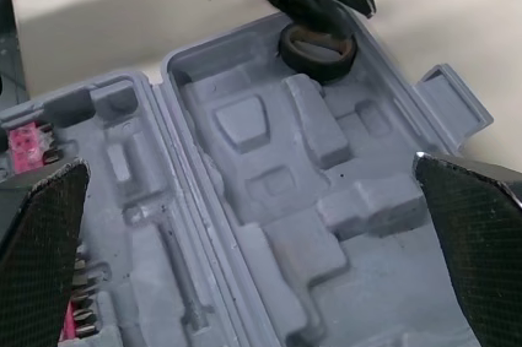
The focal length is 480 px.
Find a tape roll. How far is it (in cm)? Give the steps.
Position in the image: (316, 64)
Edges: (278, 46), (351, 63)
Size in pixels = √((351 - 278)² + (63 - 46)²) = 75 px
True size ≈ 4.3 cm
Depth = focal length · true size / size in pixels = 480 · 4.3 / 75 = 27.5 cm
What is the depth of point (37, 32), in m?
0.339
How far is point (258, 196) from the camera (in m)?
0.246
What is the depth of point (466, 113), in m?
0.234
